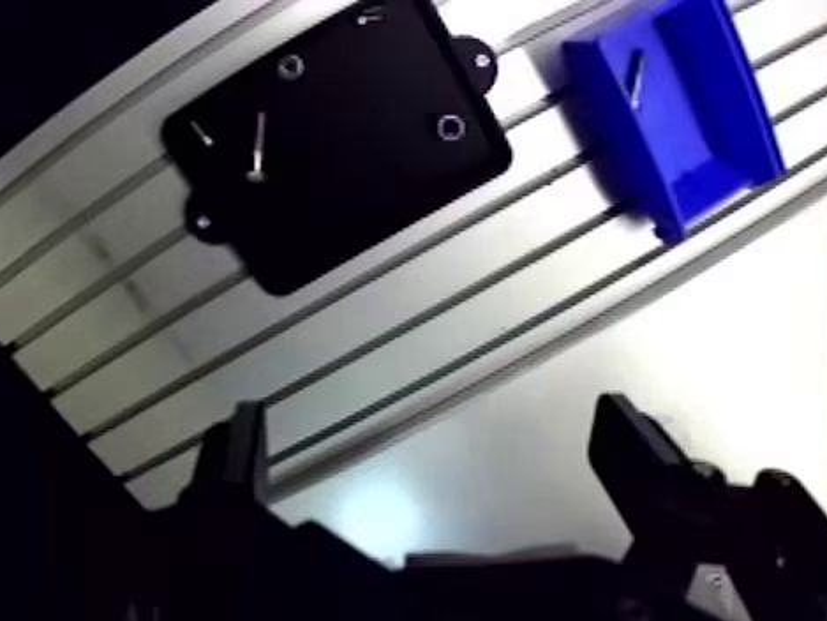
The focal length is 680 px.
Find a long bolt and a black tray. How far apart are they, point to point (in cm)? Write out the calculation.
Long bolt: at (256, 147), depth ≈ 43.8 cm
Black tray: at (355, 193), depth ≈ 46.1 cm
Gap across the image ≈ 7.2 cm
Depth gap = 46.1 - 43.8 = 2.3 cm
Total distance = √(gap across the image² + depth gap²) = √(7.2² + 2.3²) = 7.6 cm
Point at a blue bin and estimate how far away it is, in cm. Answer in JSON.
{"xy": [707, 149], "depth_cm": 44.5}
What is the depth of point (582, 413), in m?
0.537
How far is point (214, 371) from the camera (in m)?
0.525
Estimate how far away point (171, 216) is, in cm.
47.1
